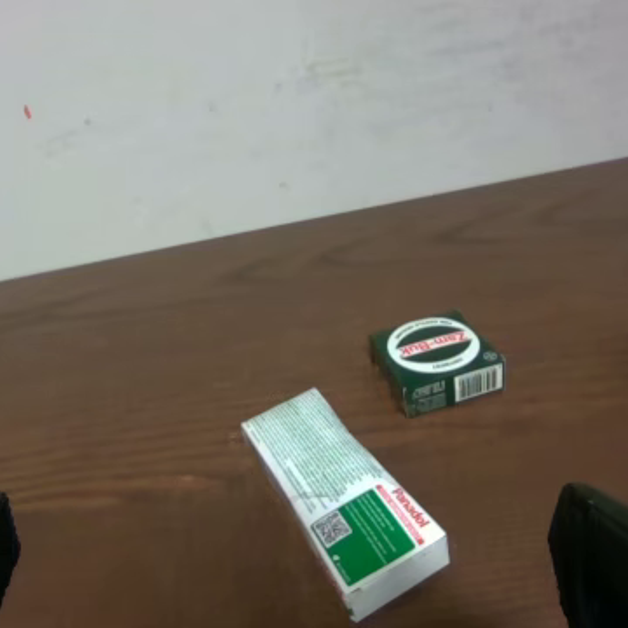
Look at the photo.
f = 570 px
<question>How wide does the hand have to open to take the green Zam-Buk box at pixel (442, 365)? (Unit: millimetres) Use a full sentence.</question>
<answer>A gripper closing on the green Zam-Buk box at pixel (442, 365) needs an opening of about 64 mm.</answer>
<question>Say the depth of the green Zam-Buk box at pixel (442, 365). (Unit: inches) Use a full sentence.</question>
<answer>The distance between the lens and the green Zam-Buk box at pixel (442, 365) is 13.2 in.</answer>
